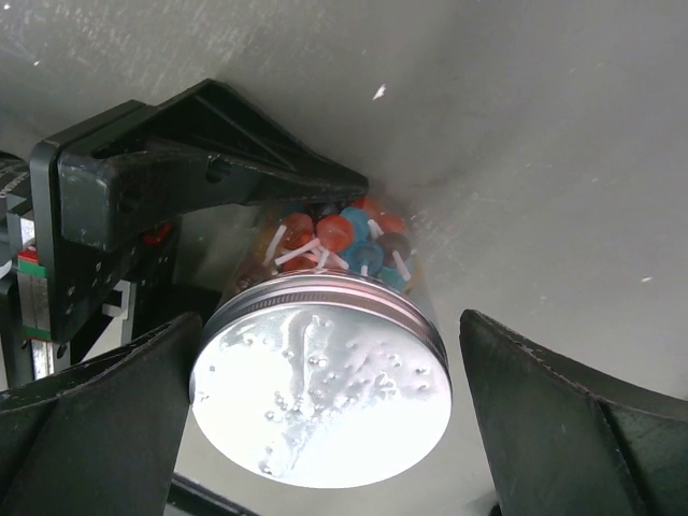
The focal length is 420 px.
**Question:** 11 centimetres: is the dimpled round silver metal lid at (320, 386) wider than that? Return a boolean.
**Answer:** false

